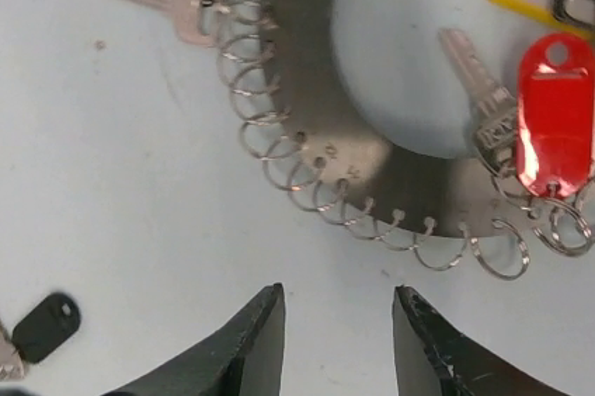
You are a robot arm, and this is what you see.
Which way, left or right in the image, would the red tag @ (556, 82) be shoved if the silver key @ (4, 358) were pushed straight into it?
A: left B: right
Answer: B
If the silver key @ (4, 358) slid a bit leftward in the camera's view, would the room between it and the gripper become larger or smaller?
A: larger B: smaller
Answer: A
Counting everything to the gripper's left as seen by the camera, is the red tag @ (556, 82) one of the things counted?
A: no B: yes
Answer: A
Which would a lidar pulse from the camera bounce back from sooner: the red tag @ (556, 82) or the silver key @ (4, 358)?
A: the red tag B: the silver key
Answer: A
